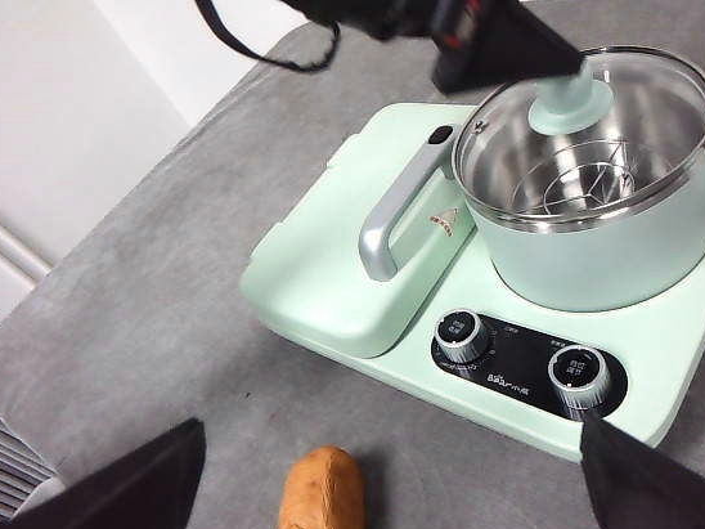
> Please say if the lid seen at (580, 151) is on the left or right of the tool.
Easy: right.
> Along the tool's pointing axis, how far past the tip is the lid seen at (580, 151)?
I'd say 0.289 meters.
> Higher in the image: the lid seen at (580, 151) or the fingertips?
In the image, the lid seen at (580, 151) appears higher than the fingertips.
